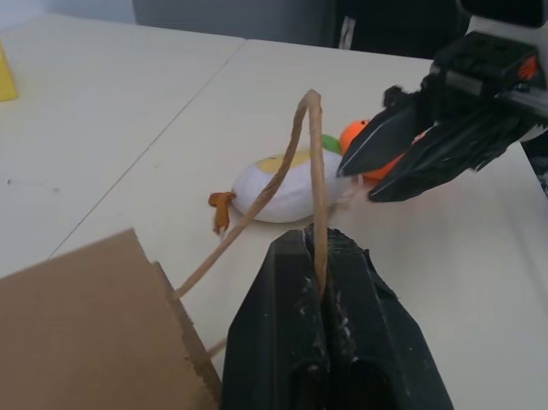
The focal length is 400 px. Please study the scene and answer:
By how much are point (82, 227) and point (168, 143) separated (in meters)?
0.13

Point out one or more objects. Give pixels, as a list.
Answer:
- orange carrot plush (351, 133)
- white oval plush (286, 186)

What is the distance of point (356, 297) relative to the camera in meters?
0.07

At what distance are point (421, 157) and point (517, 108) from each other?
52mm

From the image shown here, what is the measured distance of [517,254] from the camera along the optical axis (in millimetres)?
304

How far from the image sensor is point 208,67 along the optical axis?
0.56m

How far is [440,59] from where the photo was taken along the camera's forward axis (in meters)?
0.20

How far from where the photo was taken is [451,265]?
29.3 centimetres

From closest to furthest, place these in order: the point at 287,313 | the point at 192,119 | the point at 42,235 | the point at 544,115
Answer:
1. the point at 287,313
2. the point at 544,115
3. the point at 42,235
4. the point at 192,119

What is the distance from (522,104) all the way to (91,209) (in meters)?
0.31

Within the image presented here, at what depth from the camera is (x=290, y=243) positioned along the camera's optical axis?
0.08 m

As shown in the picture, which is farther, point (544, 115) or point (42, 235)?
point (42, 235)

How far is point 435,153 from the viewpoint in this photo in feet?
0.57

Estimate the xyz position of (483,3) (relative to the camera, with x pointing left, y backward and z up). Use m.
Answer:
(-0.096, -0.179, 0.093)

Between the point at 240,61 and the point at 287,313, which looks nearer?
the point at 287,313

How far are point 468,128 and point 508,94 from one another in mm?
24

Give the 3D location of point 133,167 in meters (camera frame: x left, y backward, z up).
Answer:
(0.134, -0.380, 0.036)

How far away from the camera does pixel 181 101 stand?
481 millimetres
